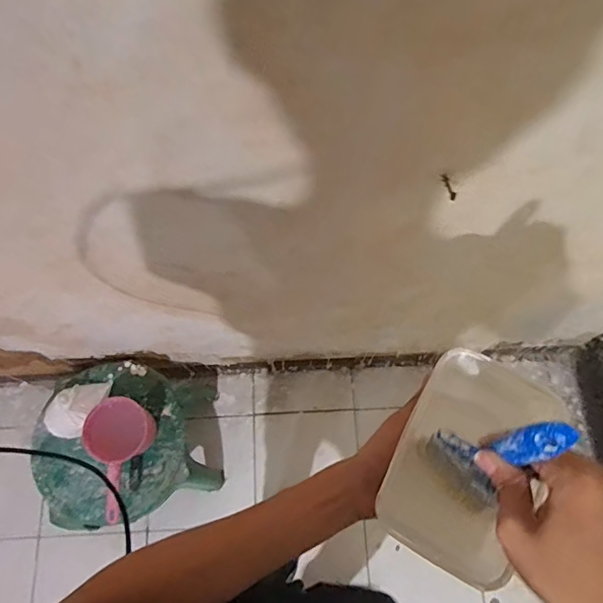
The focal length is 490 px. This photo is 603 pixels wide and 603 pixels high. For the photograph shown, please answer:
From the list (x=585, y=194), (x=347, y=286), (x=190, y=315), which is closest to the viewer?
(x=585, y=194)

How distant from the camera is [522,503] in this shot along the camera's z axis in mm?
325

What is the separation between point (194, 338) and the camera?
1.185 metres

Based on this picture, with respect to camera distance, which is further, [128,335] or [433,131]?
[128,335]

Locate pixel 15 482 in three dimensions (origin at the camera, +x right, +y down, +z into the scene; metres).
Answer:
(-0.857, 0.542, 1.464)

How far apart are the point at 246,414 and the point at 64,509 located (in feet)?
1.720

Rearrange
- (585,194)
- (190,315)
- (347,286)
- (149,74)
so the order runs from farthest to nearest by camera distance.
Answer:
1. (190,315)
2. (347,286)
3. (585,194)
4. (149,74)

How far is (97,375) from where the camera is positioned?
123.8 cm

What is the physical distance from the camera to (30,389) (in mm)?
1533

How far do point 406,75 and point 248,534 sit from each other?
404mm

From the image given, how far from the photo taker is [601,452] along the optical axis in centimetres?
141.9

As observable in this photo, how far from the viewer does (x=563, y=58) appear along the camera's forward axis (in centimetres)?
38.0

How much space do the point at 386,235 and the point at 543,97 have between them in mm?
309

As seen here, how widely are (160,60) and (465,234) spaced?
0.478 metres

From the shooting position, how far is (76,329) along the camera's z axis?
3.384 feet

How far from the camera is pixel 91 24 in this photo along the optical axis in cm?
32.5

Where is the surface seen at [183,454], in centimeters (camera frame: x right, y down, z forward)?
(-28.8, 37.5, 119.7)

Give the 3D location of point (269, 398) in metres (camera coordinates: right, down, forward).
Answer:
(-0.098, 0.302, 1.514)

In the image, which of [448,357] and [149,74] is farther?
[448,357]

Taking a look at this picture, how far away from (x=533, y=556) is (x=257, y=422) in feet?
3.995

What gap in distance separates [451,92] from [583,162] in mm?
214

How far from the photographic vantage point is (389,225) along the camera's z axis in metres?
0.673

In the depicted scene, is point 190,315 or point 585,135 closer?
point 585,135
